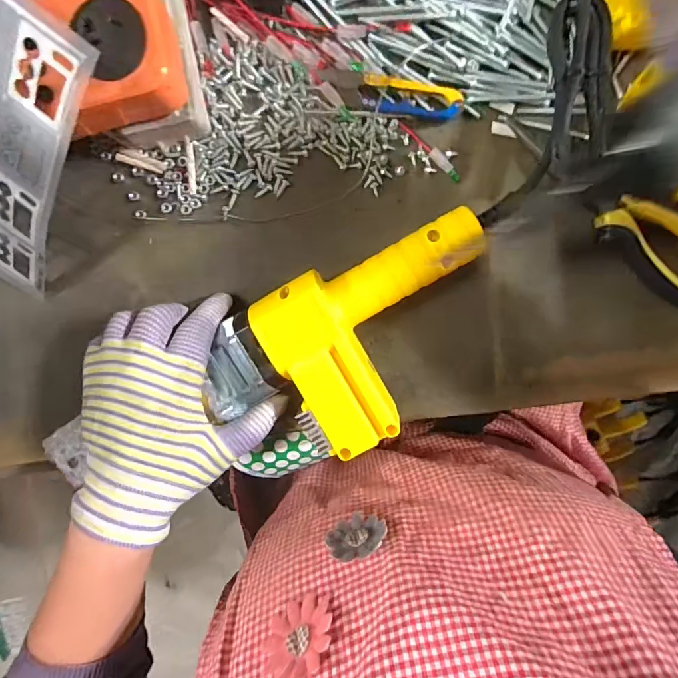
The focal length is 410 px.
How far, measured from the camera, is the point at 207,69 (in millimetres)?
280

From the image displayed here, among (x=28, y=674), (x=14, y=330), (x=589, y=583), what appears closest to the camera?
(x=589, y=583)

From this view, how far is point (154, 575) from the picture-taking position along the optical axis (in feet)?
3.303

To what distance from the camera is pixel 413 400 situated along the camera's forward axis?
0.307 metres

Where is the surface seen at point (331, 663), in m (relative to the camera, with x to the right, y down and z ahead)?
(-0.003, 0.148, 0.189)

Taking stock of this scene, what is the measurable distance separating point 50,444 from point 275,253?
217mm

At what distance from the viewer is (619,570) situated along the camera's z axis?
0.196m

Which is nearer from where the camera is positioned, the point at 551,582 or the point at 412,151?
the point at 551,582

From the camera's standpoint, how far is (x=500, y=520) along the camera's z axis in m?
0.226

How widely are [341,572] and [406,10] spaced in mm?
349

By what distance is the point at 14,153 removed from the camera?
0.753ft

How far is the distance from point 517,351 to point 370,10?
0.841ft

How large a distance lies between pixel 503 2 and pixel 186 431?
33.8 cm

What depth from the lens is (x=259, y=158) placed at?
0.289 metres

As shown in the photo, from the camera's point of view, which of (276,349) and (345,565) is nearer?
(345,565)

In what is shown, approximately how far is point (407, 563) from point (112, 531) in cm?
17.6

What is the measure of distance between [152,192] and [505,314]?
26.9cm

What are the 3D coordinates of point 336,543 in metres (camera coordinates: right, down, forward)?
(-0.001, 0.115, 0.232)

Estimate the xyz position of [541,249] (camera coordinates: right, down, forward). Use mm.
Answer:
(144, -63, 293)

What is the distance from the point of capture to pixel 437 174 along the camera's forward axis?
29.1 centimetres

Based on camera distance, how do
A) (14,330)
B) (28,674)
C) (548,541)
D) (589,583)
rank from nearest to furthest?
1. (589,583)
2. (548,541)
3. (28,674)
4. (14,330)

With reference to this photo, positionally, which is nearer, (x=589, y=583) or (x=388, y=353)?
(x=589, y=583)

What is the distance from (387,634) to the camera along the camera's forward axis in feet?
0.595
